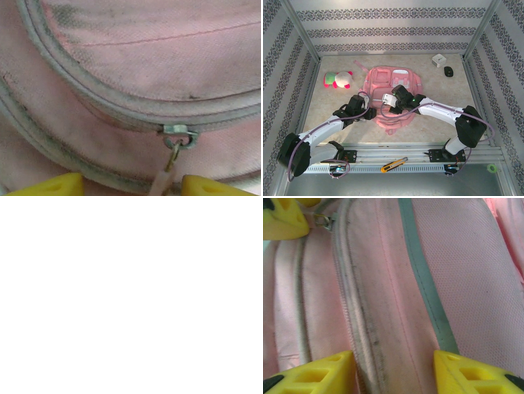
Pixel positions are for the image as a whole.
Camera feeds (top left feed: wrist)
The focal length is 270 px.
Measured from the fingertips, the metal slider at (180, 131) is 2.6 cm away.
